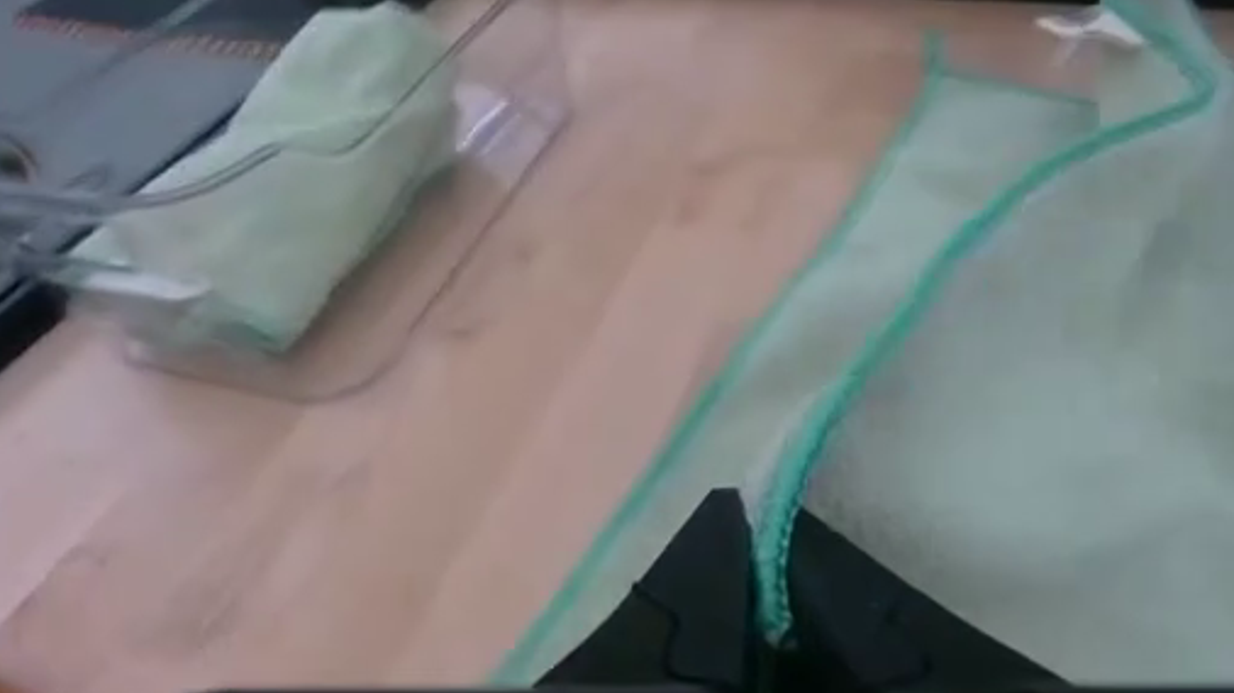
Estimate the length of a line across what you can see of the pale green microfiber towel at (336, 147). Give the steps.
True span ≈ 18.8 cm
Endpoints: (143, 337), (444, 42)
Span in pixels = √((444 − 143)² + (337 − 42)²) = 421 px
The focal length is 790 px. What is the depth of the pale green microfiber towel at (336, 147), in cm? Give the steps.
Depth = focal length × true span / span in pixels = 790 × 18.8 / 421 = 35.3 cm
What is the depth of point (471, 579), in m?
0.25
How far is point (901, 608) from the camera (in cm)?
7.0
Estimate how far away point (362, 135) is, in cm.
33.9
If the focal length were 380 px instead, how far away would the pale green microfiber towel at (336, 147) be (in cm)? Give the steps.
Depth = focal length × true span / span in pixels = 380 × 18.8 / 421 = 17.0 cm
